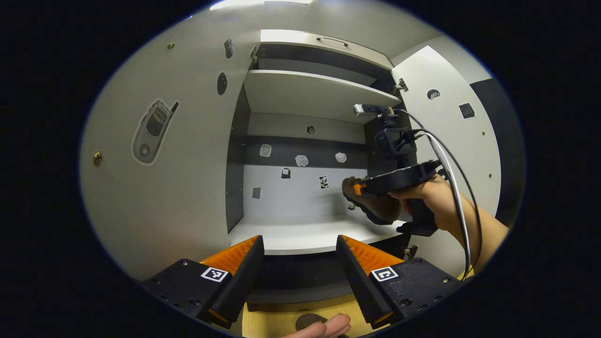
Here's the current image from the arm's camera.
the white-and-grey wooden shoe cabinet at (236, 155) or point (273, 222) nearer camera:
the white-and-grey wooden shoe cabinet at (236, 155)
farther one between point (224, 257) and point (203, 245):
point (203, 245)
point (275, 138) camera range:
50.4 cm
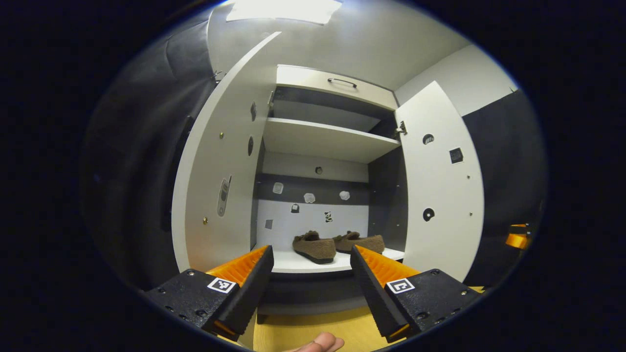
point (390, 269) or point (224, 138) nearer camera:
point (390, 269)
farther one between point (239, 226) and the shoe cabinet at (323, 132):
the shoe cabinet at (323, 132)
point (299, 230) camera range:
58.6 cm
